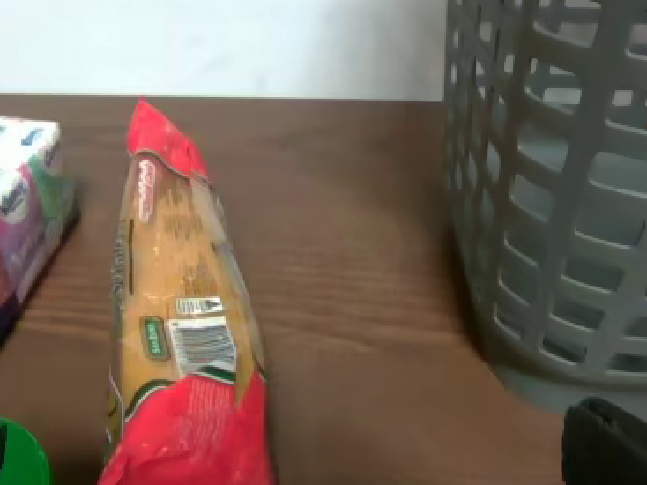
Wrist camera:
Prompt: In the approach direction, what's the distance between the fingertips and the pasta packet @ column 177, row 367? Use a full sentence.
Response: Along the tool axis, the pasta packet @ column 177, row 367 sits beyond the tool tip by 116 mm.

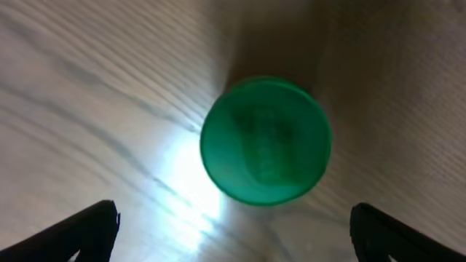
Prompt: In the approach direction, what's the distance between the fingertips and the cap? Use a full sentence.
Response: Along the tool axis, the cap sits beyond the tool tip by 29 mm.

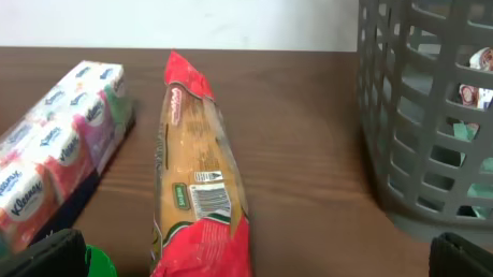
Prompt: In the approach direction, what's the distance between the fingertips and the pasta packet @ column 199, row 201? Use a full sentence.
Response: Along the tool axis, the pasta packet @ column 199, row 201 sits beyond the tool tip by 131 mm.

